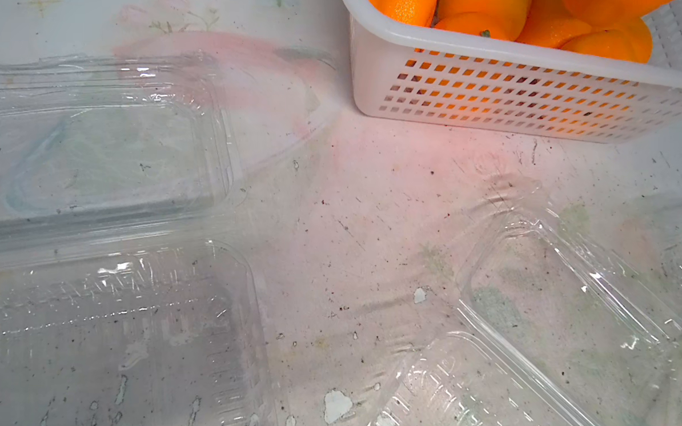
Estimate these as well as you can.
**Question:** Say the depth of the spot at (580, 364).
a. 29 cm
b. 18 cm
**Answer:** a

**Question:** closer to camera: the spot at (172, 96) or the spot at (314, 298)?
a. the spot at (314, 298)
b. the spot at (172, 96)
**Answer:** a

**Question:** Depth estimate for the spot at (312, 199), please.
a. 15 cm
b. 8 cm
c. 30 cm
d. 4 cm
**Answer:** c

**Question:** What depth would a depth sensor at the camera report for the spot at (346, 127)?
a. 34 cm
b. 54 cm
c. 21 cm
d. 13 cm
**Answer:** a

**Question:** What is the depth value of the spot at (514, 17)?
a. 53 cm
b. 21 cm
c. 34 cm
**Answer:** c

